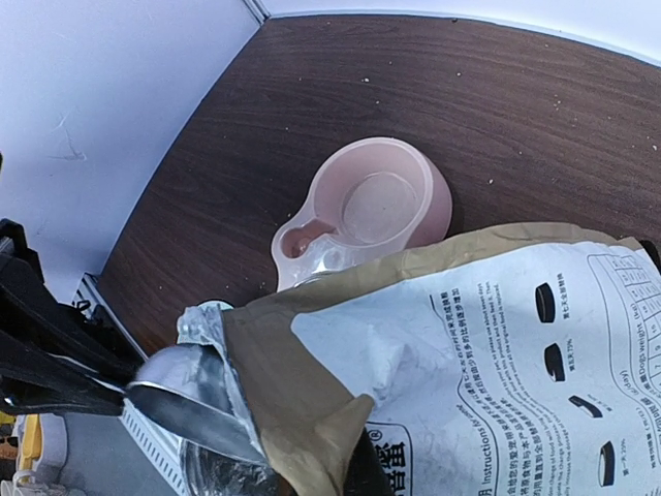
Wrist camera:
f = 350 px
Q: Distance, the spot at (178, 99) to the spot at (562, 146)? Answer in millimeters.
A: about 712 millimeters
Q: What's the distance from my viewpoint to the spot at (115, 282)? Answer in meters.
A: about 0.566 meters
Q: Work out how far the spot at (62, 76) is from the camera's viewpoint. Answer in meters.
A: about 0.442 meters
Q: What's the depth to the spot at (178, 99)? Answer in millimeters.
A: about 659 millimeters
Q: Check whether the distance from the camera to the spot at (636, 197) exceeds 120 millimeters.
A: yes
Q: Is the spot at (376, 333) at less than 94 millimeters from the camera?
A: no
